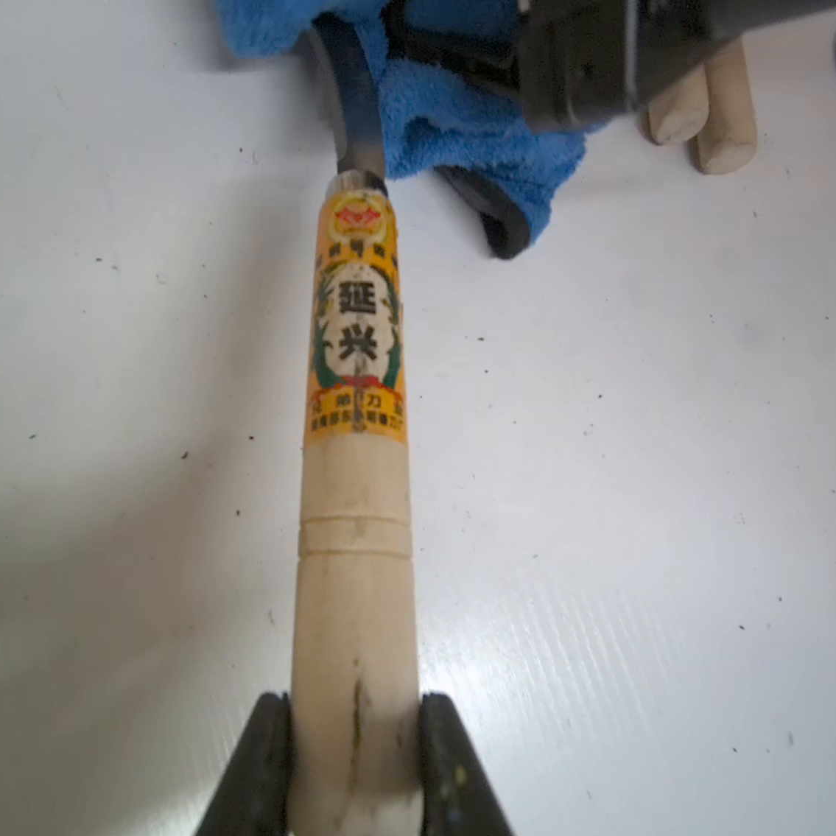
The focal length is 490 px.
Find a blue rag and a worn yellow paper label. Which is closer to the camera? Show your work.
Blue rag: pixel (448, 124), depth ≈ 15.9 cm
Worn yellow paper label: pixel (354, 339), depth ≈ 9.5 cm
Comparison: 9.5 < 15.9
Closer: worn yellow paper label
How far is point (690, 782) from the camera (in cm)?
18.7
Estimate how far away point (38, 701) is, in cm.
12.0
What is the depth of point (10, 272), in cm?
13.3
